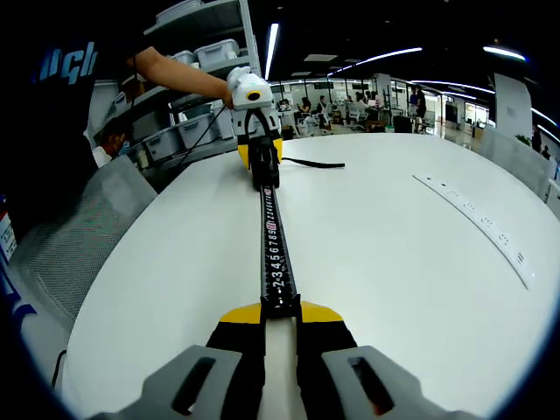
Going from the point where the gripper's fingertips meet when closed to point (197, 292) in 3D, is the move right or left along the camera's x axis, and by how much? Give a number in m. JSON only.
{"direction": "left", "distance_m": 0.084}

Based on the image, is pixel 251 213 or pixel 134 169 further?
pixel 134 169

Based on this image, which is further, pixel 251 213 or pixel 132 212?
pixel 132 212

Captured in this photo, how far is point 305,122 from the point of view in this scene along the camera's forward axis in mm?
4226

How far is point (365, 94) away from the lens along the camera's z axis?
4.453m

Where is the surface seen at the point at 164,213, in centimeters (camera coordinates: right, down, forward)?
(-22.7, -0.5, 30.4)

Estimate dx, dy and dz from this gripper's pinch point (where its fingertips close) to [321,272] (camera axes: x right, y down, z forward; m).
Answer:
(0.029, -0.014, 0.027)

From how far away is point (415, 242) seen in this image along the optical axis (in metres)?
0.155

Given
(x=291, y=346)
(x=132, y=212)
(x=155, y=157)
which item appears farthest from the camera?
(x=155, y=157)

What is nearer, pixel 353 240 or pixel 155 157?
pixel 353 240

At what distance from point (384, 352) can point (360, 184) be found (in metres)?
0.247

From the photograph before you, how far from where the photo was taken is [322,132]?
417.7 cm

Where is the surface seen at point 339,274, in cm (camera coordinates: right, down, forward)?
(4.8, 4.9, 14.7)

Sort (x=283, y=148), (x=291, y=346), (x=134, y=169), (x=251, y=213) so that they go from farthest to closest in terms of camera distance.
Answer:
(x=283, y=148) → (x=134, y=169) → (x=251, y=213) → (x=291, y=346)

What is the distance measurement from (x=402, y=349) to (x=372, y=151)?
1.501 ft

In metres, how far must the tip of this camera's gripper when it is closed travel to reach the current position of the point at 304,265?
0.044

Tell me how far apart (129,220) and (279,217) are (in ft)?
1.194

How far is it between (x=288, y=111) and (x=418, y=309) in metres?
4.531

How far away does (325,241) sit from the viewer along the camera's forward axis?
0.603 ft

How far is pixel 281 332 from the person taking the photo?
0.367ft

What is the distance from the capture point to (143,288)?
154 mm

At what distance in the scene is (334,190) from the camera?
0.271 meters

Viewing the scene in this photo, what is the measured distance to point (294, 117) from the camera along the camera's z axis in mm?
4374

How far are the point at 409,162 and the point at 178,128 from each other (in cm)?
148.5

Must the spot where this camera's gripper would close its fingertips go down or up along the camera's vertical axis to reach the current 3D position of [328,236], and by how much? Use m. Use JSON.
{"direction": "up", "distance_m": 0.041}

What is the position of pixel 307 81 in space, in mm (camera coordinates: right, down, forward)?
(786, -4299, 4725)

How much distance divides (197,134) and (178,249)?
1325mm
